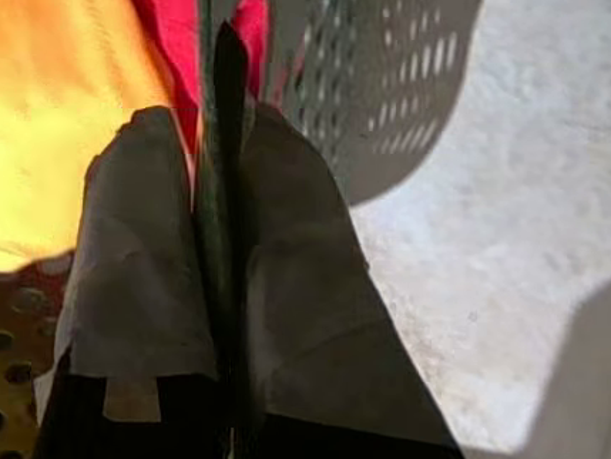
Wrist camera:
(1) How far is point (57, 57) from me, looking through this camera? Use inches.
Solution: about 11.8 in
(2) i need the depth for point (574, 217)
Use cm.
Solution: about 51.6 cm
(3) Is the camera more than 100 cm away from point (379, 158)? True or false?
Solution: false
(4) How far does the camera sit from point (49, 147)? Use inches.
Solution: about 11.8 in
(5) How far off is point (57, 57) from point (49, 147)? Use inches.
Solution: about 1.2 in
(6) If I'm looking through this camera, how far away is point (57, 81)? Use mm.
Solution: about 297 mm
